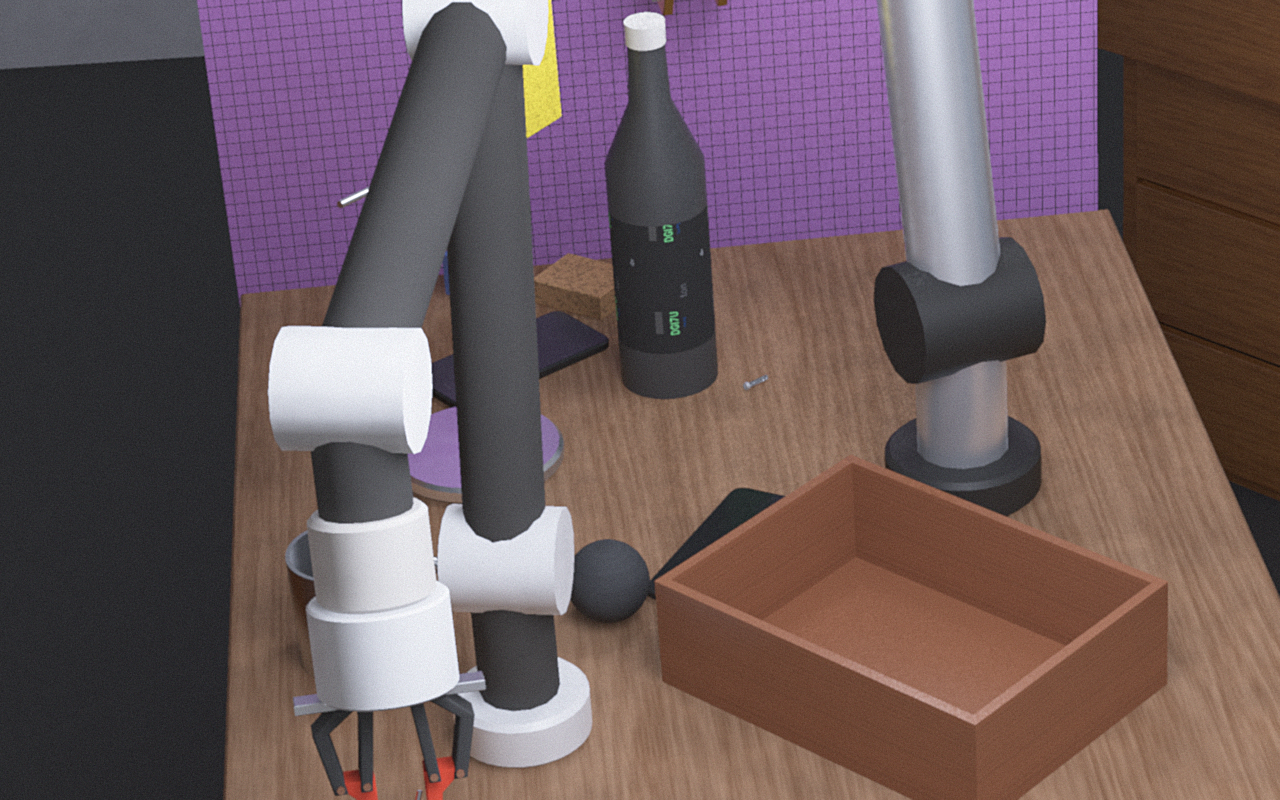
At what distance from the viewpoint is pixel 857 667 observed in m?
2.246

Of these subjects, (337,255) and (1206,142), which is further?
(1206,142)

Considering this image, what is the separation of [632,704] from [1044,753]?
28.8cm

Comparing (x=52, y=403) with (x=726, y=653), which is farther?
(x=52, y=403)

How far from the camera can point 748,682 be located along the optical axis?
2324 millimetres

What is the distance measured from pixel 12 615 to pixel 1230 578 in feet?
5.430

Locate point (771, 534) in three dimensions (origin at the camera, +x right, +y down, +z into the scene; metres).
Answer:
(0.090, 0.092, 2.418)

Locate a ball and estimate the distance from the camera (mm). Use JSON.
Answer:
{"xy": [609, 581], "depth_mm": 2419}

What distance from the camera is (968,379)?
2.499 m

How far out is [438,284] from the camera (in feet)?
9.546

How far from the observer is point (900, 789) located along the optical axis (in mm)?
2260

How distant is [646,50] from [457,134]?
0.559 m

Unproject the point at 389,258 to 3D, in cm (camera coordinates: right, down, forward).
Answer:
(-14.1, -8.0, 198.8)

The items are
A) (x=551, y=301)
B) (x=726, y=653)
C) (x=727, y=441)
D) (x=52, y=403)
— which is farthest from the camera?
(x=52, y=403)

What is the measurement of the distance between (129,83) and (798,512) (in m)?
2.615

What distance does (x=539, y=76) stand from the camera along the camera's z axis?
8.361ft

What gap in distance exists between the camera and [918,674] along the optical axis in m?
2.371

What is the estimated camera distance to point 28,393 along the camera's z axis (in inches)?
162.34

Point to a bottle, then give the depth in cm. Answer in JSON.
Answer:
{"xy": [659, 231], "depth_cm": 264.8}
